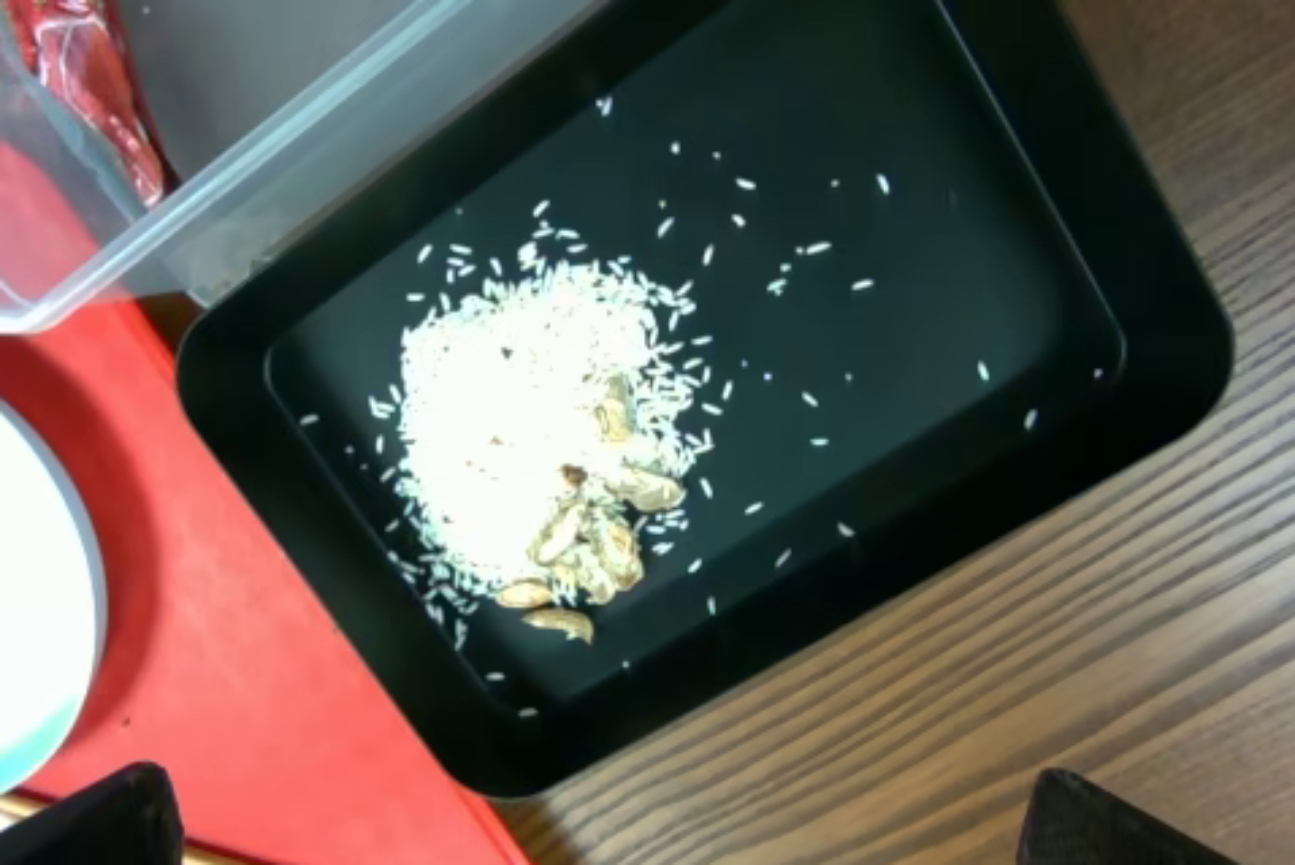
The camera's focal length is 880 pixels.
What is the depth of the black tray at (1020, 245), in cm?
25.7
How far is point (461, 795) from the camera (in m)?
0.335
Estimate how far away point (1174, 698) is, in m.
0.303
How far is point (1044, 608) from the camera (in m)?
0.300
